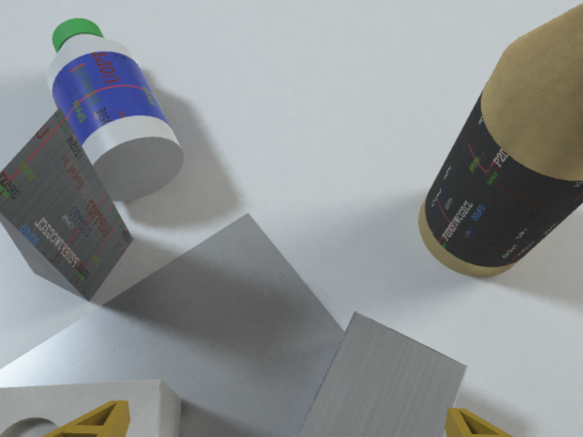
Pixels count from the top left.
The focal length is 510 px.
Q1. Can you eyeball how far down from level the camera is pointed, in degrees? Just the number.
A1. 62

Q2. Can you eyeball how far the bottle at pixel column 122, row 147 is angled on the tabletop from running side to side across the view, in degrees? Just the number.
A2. 62

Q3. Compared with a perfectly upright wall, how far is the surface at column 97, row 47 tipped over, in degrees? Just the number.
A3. 74

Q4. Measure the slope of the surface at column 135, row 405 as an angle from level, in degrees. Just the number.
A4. 0

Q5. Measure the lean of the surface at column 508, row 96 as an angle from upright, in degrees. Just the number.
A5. 27

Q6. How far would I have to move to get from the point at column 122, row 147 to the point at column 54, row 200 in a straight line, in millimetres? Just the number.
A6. 58

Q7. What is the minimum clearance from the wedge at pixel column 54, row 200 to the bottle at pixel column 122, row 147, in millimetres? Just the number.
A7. 6

